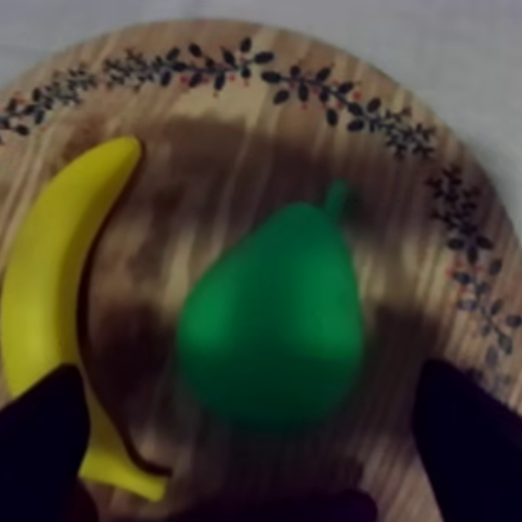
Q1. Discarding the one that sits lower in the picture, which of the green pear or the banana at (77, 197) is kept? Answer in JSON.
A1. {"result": "the banana"}

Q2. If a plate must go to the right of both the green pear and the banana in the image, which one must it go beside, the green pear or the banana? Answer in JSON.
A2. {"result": "the green pear"}

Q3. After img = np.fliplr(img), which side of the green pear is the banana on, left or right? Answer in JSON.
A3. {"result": "right"}

